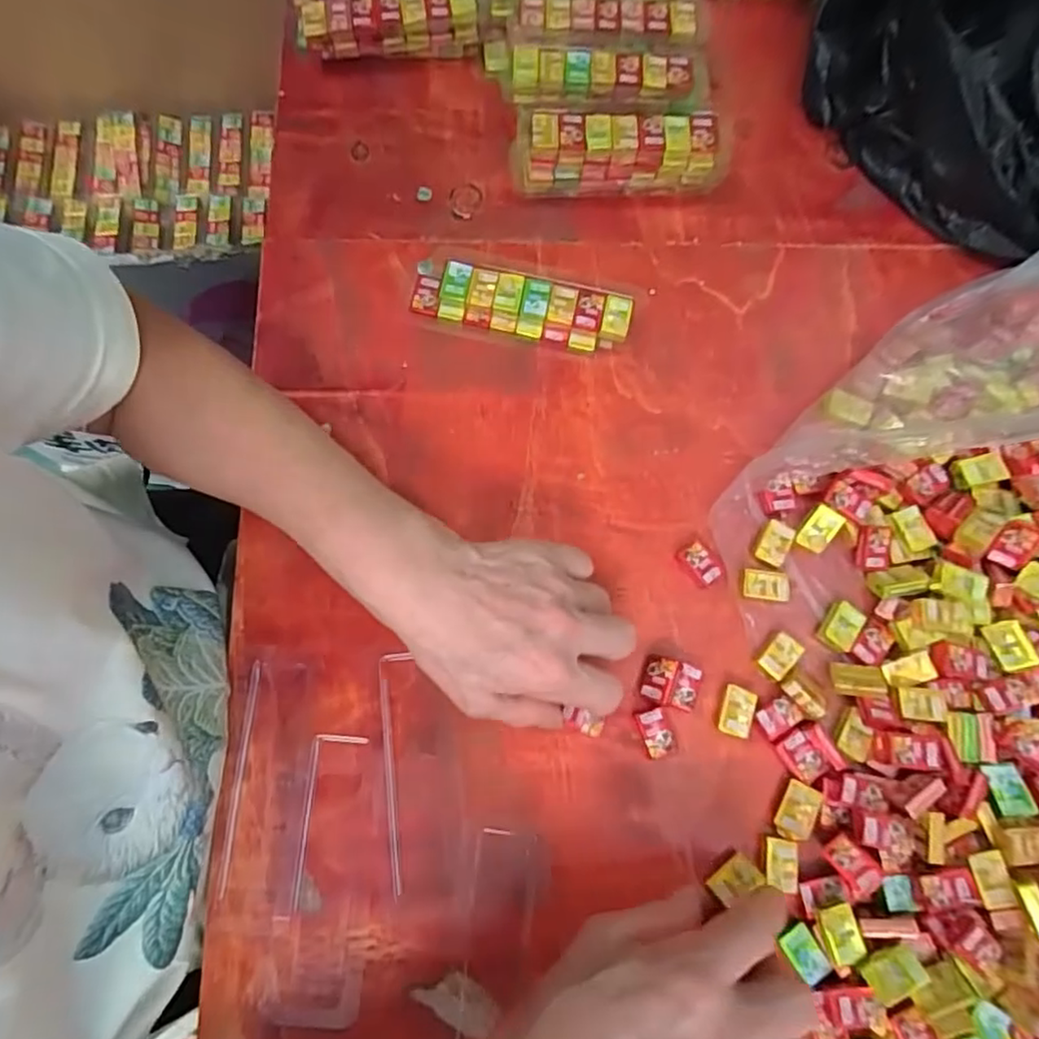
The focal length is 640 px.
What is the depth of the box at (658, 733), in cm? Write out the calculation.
Edges: (647, 710), (665, 756)
True span ≈ 2.7 cm
Span in the image = √((665 - 647)² + (756 - 710)²) = 49 px
Distance = focal length · true span / span in the image = 640 · 2.7 / 49 = 35.3 cm
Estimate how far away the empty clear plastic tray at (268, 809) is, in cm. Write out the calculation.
Edges: (279, 653), (248, 933)
True span ≈ 14.9 cm
Span in the image = √((279 - 248)² + (933 - 653)²) = 282 px
Distance = focal length · true span / span in the image = 640 · 14.9 / 282 = 33.8 cm
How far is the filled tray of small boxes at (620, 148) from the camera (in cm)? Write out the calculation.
Edges: (511, 152), (728, 152)
True span ≈ 14.6 cm
Span in the image = 728 - 511 = 217 px
Distance = focal length · true span / span in the image = 640 · 14.6 / 217 = 43.1 cm
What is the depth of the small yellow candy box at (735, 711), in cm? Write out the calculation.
Edges: (743, 687), (731, 737)
True span ≈ 2.9 cm
Span in the image = √((743 - 731)² + (737 - 687)²) = 51 px
Distance = focal length · true span / span in the image = 640 · 2.9 / 51 = 36.4 cm
